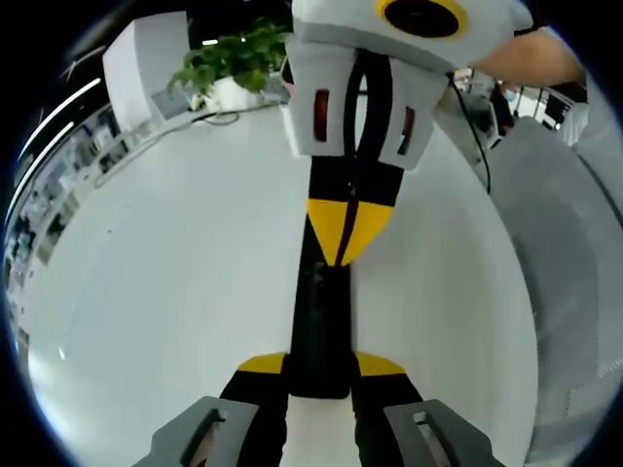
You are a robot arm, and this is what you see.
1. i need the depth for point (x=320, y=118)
Approximately 0.085 metres.
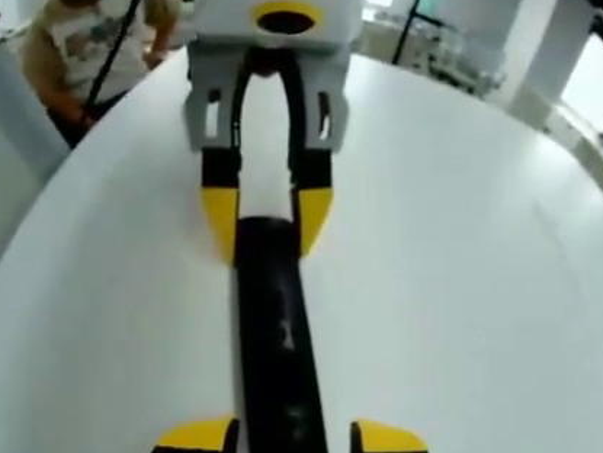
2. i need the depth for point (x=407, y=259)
Approximately 0.224 metres.
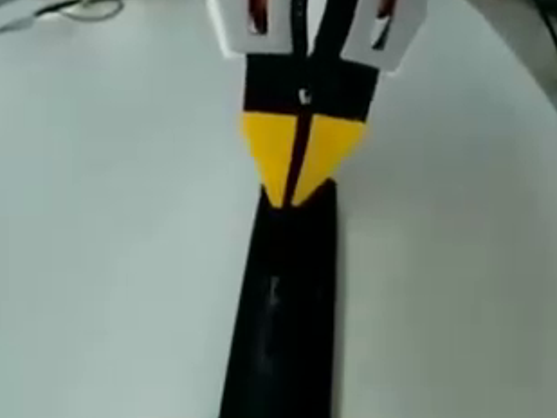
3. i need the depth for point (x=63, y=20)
Approximately 0.504 metres.
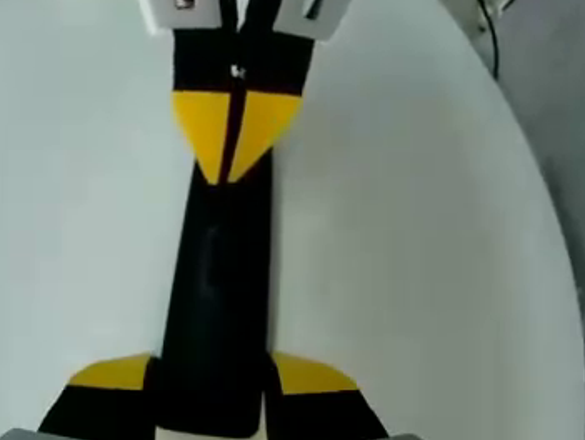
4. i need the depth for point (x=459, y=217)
Approximately 0.188 metres.
